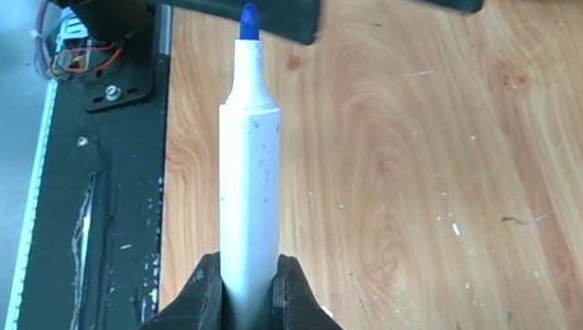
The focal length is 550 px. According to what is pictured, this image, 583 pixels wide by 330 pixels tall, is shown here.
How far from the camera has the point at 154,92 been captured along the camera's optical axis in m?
0.492

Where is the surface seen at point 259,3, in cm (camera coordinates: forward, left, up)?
(13.9, 0.8, 4.0)

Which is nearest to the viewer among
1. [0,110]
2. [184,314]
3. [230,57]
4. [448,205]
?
[184,314]

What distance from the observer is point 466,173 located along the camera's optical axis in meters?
0.373

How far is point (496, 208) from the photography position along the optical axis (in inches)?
13.98

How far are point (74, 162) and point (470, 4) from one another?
39.2 centimetres

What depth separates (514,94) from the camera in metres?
0.394

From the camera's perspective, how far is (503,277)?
1.090 ft

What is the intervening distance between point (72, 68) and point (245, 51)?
46.9cm

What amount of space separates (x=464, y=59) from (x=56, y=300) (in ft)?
1.177

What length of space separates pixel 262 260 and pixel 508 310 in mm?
255

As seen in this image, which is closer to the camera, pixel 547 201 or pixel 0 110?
pixel 547 201

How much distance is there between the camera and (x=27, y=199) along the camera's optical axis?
0.467 m

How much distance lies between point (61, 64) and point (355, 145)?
1.029 feet

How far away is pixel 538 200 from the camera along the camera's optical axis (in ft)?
1.151

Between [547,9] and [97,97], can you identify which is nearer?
[547,9]

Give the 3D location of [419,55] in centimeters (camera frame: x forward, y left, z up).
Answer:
(43.5, -9.9, 8.5)

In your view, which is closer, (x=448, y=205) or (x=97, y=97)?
(x=448, y=205)

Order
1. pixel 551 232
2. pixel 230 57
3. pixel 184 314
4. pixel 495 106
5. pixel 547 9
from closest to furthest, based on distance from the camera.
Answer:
pixel 184 314 → pixel 551 232 → pixel 495 106 → pixel 547 9 → pixel 230 57

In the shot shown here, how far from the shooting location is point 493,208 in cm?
35.6

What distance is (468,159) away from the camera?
378 millimetres

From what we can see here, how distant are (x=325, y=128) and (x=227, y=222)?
31.6 cm

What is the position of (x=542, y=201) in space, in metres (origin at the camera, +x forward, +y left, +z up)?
(0.349, -0.159, -0.024)
